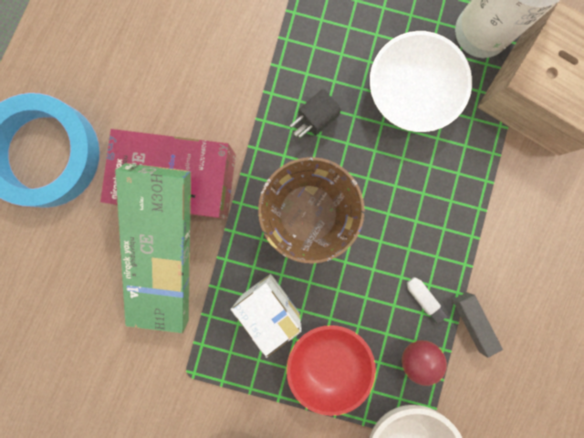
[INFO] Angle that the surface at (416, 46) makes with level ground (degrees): 60
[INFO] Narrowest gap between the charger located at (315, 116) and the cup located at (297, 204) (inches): 1.4
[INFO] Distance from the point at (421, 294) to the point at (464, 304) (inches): 1.5
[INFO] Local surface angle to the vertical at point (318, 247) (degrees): 16
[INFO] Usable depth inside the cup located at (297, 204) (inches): 2.4
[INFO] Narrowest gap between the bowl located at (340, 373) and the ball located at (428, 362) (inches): 1.1
